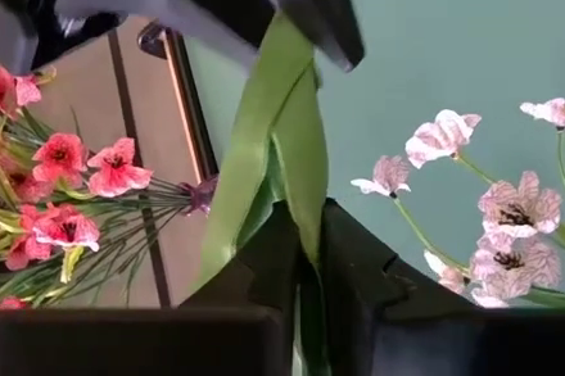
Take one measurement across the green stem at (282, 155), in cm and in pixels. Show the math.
Physical size: about 2.5 cm
Edge pixels: (229, 148), (328, 161)
Size in pixels = sqrt((328 - 229)^2 + (161 - 148)^2) = 100 px
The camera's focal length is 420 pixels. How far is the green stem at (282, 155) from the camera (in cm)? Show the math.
Depth = focal length * physical size / size in pixels = 420 * 2.5 / 100 = 10.5 cm
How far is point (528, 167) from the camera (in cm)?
37.7
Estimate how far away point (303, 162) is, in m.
0.10
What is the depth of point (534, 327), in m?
0.04
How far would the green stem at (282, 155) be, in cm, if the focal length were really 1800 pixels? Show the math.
Depth = focal length * physical size / size in pixels = 1800 * 2.5 / 100 = 45.0 cm
